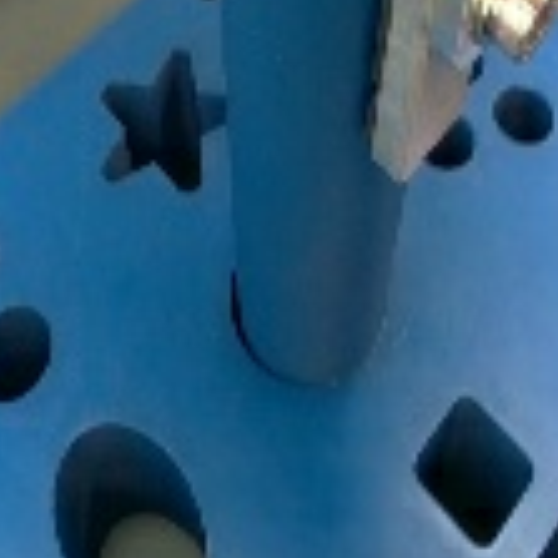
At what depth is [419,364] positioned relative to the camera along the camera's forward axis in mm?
209

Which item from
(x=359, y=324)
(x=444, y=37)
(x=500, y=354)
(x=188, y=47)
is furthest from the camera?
(x=188, y=47)

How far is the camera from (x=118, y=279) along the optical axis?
0.731 feet

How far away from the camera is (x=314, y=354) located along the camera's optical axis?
7.51 inches

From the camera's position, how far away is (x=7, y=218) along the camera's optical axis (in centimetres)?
23.3

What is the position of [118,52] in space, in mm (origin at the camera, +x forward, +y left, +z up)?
(258, 54, 57)

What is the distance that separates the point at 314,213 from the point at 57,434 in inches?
3.58

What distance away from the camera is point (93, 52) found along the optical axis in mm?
259

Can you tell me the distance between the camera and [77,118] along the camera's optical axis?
24.8 centimetres

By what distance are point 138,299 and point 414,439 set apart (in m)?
0.08

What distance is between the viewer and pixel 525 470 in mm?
201

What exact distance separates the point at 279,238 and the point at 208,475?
59 mm

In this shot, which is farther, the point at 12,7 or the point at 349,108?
the point at 12,7

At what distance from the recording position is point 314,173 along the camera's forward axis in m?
0.14

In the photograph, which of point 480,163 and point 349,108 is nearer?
point 349,108

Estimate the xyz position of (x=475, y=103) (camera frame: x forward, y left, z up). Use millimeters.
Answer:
(244, -61, 41)

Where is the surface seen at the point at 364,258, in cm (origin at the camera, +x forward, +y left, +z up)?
(16.7, -1.8, 0.3)

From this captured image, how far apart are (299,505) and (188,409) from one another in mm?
34

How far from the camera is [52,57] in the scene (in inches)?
12.49

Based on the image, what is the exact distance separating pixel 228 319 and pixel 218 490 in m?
0.04

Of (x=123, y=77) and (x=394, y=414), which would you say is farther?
(x=123, y=77)

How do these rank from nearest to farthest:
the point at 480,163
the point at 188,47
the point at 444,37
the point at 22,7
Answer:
1. the point at 444,37
2. the point at 480,163
3. the point at 188,47
4. the point at 22,7

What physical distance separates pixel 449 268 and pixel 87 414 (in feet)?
0.34
